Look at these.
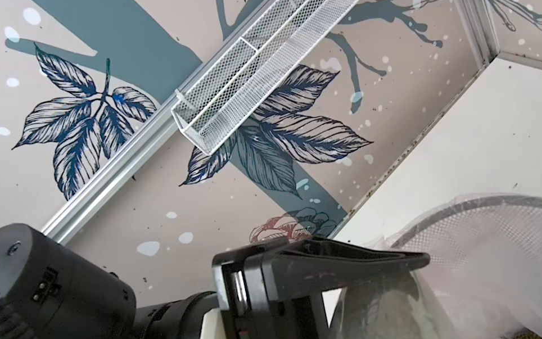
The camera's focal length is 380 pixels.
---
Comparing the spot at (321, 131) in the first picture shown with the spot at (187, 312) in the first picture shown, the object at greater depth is the spot at (321, 131) in the first picture shown.
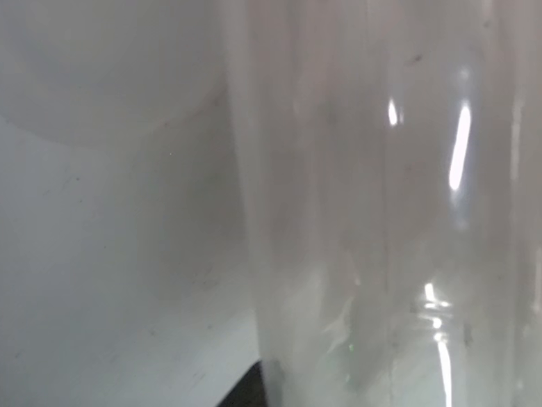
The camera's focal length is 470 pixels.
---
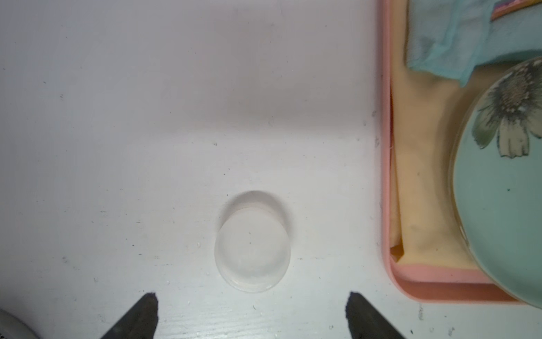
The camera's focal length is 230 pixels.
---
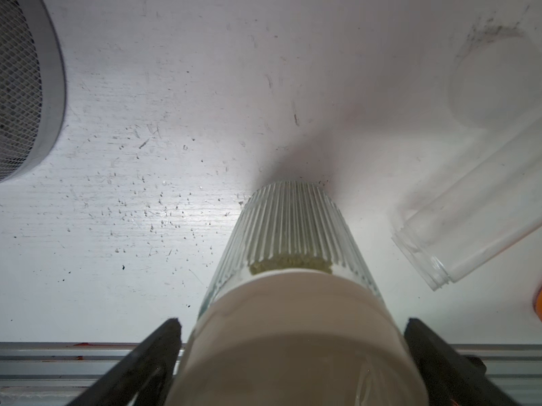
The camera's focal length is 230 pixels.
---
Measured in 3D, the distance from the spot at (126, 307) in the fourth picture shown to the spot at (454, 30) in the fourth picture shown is 36.6 centimetres.
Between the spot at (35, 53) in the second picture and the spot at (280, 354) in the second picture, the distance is 8.6 centimetres.
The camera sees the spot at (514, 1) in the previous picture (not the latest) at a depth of 23.5 centimetres.
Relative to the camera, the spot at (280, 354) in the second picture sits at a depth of 12.9 centimetres.
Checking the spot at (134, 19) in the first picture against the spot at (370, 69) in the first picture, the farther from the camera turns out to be the spot at (370, 69) in the first picture.
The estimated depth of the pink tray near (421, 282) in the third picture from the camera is 22.4 centimetres.
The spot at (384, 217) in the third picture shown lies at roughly 21.9 centimetres from the camera.
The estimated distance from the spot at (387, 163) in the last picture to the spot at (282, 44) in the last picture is 11.7 centimetres.
